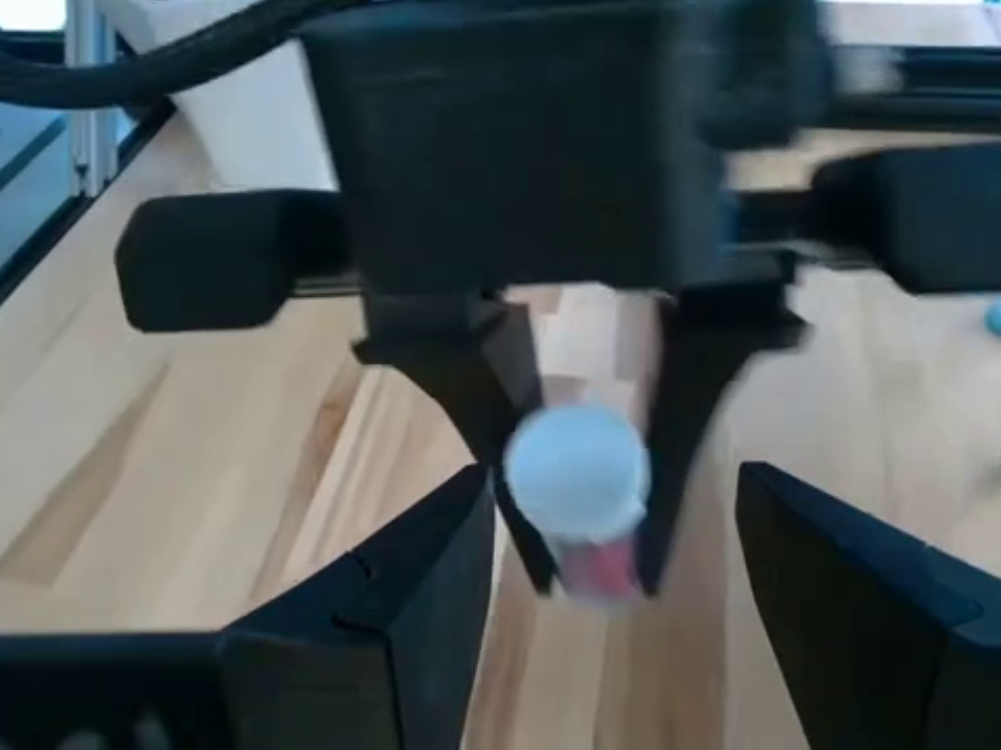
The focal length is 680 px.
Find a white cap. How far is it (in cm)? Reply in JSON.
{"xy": [574, 459], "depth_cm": 12.7}
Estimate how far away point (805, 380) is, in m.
0.319
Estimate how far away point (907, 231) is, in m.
0.123
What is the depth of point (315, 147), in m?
0.373
